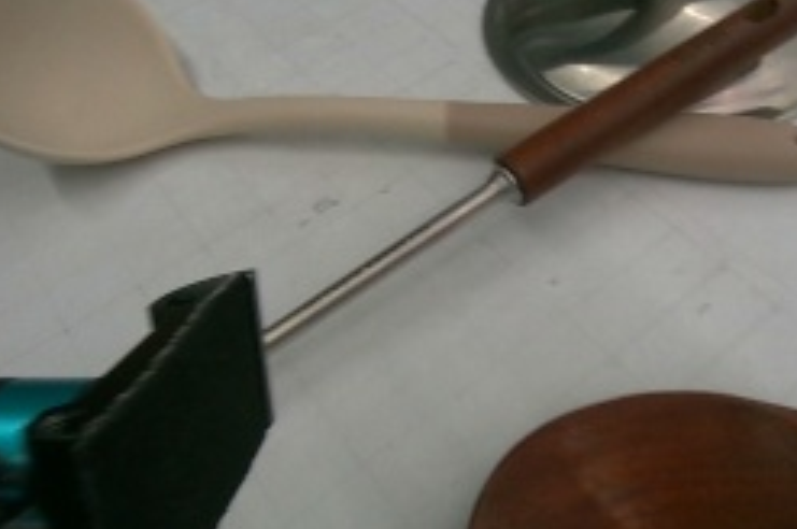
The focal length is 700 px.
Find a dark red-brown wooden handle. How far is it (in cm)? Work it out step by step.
Location: (711, 59)
Edges: (645, 64), (673, 112)
Apparent size = √((673 - 645)² + (112 - 64)²) = 56 px
Physical size ≈ 1.7 cm
Depth = focal length · physical size / apparent size = 700 · 1.7 / 56 = 21.2 cm
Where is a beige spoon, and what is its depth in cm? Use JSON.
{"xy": [56, 75], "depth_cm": 25.6}
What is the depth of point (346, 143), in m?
0.256
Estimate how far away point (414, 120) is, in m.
0.237
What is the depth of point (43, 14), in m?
0.250
